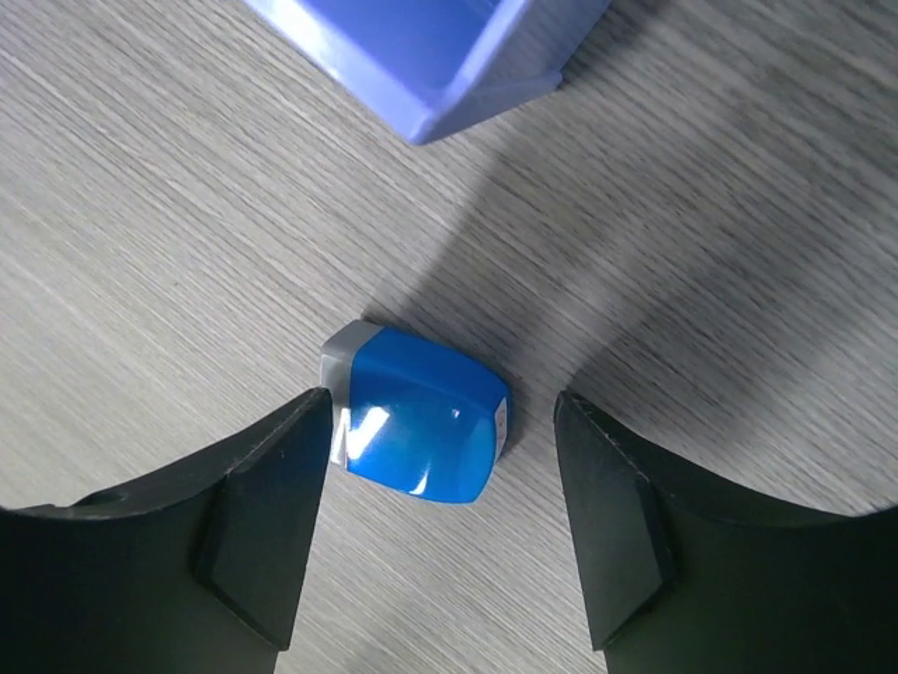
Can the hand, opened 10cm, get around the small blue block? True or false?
True

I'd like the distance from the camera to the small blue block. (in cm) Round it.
Approximately 15cm

